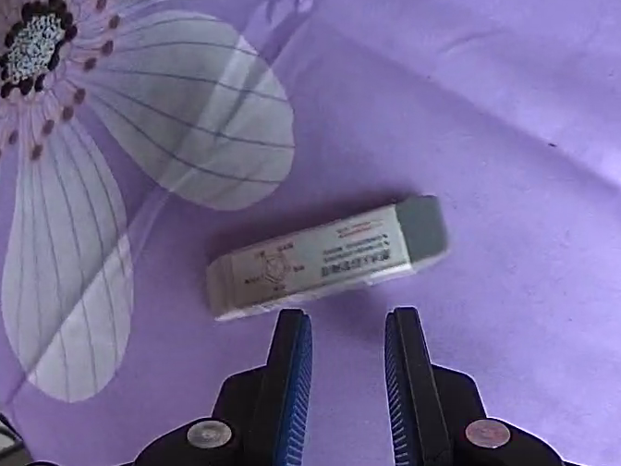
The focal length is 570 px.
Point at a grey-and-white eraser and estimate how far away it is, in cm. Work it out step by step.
Position in the image: (329, 256)
Edge pixels: (315, 227), (335, 293)
Apparent size = sqrt((335 - 315)^2 + (293 - 227)^2) = 69 px
Physical size: about 1.7 cm
Depth = focal length * physical size / apparent size = 570 * 1.7 / 69 = 14.0 cm
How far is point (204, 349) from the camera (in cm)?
14.4
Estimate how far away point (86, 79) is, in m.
0.19
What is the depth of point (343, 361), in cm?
13.5
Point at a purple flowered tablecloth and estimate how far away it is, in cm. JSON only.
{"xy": [588, 28], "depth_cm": 14.8}
